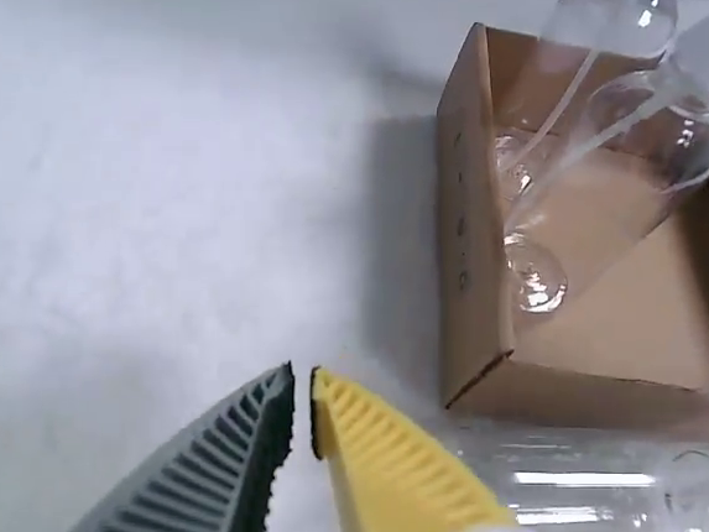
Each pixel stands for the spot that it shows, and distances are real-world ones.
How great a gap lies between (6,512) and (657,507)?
0.702 feet

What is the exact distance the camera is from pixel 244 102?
260 millimetres

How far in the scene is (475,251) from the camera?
0.648 feet

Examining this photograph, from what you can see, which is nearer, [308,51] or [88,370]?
[88,370]

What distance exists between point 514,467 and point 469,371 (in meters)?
0.042

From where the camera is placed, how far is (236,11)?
0.292 m

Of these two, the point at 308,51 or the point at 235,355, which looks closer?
the point at 235,355

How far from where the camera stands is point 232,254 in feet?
0.716

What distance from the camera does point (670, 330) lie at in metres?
0.242

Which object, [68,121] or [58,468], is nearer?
[58,468]

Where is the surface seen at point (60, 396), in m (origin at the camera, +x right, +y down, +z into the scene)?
(-0.096, 0.042, 0.180)

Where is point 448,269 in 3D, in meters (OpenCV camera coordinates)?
(0.037, 0.001, 0.222)

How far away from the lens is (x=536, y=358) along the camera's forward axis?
0.729ft

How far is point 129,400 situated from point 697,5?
0.428 meters

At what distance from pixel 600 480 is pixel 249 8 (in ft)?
0.897

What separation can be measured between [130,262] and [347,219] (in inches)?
3.47

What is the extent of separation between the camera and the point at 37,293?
19.6cm

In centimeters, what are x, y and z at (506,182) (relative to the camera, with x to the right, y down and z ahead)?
(7.0, -3.9, 26.0)

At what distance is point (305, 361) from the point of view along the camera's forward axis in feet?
0.663

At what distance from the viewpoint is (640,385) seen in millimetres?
181
